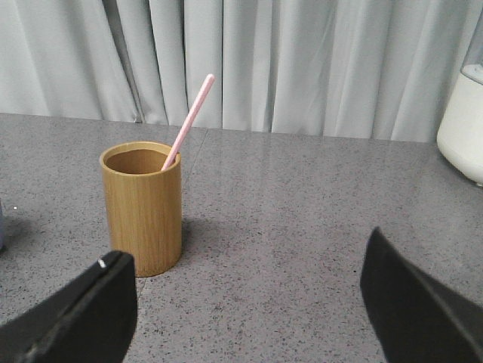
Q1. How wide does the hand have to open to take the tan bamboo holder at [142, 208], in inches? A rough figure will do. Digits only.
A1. 3

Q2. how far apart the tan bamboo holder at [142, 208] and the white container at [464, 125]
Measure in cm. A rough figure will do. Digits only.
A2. 56

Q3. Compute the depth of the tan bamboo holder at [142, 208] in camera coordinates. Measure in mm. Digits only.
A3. 376

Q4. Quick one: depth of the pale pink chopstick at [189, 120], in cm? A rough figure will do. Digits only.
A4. 38

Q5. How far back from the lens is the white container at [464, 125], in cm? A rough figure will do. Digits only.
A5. 64

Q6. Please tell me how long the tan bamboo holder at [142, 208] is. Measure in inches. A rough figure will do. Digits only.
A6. 6

